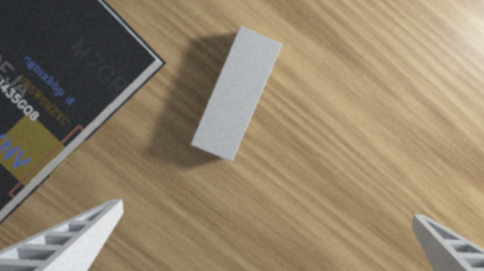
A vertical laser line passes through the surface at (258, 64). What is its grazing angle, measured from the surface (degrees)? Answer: 90°
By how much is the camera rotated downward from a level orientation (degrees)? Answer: 83°
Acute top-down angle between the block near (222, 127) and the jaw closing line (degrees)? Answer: 69°
